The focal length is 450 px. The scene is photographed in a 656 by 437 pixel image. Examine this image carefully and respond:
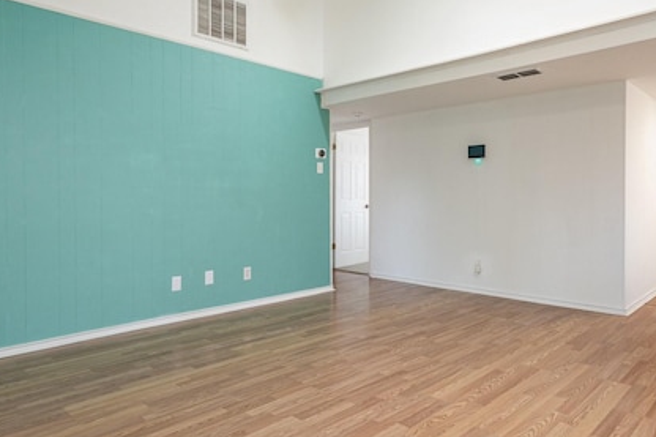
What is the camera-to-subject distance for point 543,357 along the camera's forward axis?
129 inches

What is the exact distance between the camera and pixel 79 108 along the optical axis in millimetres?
3941

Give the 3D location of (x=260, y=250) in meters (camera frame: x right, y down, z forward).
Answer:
(-0.73, 0.35, 5.15)

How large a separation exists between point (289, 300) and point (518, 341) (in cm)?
262

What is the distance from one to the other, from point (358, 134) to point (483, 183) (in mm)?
3130

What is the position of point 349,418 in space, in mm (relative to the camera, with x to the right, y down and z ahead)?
(126, 1089, 2486)

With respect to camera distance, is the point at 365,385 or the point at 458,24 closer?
the point at 365,385

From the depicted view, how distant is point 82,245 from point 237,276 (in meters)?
1.51

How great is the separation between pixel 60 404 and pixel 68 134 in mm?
2147

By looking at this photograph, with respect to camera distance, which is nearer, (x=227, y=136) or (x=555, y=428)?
(x=555, y=428)

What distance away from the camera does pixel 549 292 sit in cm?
483

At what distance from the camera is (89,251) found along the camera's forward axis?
159 inches

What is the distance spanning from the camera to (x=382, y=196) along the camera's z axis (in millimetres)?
6548

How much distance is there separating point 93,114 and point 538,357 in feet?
13.5

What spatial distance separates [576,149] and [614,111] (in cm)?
51

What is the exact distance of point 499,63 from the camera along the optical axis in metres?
3.91

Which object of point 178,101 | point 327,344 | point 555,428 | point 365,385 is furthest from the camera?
point 178,101

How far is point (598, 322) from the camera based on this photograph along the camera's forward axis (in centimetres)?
411

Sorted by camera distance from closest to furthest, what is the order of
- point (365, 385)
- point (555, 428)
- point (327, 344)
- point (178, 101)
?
1. point (555, 428)
2. point (365, 385)
3. point (327, 344)
4. point (178, 101)

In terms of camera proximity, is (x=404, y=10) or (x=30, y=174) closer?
(x=30, y=174)

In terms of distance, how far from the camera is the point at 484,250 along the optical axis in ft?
17.7

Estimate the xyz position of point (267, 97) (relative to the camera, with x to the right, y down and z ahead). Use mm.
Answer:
(-662, -1370, 5117)

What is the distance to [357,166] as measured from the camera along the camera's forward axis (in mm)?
8000
